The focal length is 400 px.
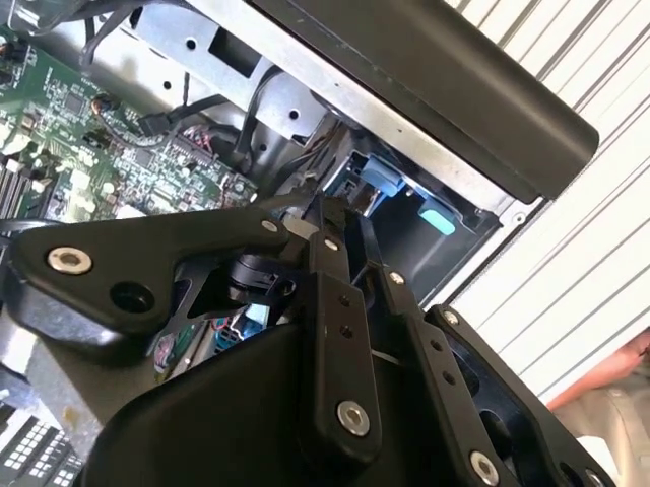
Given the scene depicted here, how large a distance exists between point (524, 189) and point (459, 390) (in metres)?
0.10

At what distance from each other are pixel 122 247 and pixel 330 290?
44 millimetres

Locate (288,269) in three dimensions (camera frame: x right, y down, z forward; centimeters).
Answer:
(-0.9, 0.7, 10.7)

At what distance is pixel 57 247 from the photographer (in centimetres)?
6.8

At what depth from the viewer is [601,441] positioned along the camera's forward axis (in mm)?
564

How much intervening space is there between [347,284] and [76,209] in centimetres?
30.8

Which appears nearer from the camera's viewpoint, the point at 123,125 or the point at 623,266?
the point at 123,125

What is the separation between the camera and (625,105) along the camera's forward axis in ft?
0.99

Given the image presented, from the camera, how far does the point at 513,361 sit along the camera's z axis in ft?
1.35

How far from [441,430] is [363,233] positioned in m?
0.08

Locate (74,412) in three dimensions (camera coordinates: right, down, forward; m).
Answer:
(-0.038, 0.026, 0.061)

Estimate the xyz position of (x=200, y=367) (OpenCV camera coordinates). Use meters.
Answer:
(-0.021, 0.022, 0.069)

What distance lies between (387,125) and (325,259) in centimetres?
6.5

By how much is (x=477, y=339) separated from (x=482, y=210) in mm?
74

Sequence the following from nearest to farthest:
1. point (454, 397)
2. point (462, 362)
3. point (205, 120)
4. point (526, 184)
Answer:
point (454, 397) < point (462, 362) < point (526, 184) < point (205, 120)

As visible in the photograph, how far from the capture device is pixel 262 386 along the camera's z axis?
71mm

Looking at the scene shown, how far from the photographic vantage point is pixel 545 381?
42.4 centimetres

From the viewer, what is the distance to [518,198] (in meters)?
0.16

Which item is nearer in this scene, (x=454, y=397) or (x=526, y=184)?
(x=454, y=397)

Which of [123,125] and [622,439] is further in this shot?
[622,439]

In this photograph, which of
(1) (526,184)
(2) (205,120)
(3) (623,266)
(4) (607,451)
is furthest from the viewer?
(4) (607,451)

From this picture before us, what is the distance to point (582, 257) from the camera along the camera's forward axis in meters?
0.36

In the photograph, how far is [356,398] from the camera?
69 millimetres
